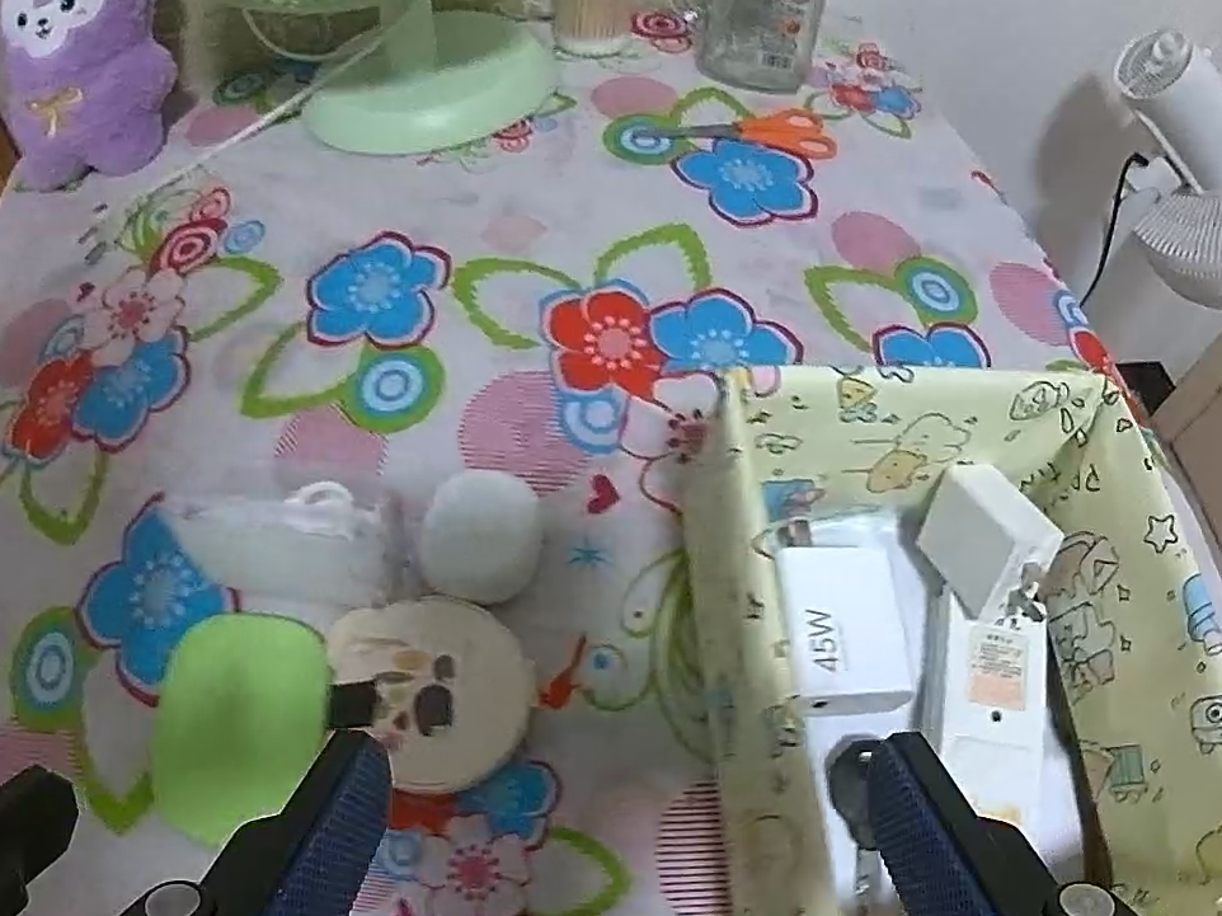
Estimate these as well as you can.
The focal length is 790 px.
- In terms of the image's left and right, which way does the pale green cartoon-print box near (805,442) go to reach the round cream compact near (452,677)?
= left
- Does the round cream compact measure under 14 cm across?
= yes
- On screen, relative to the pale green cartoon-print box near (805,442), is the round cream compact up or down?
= down
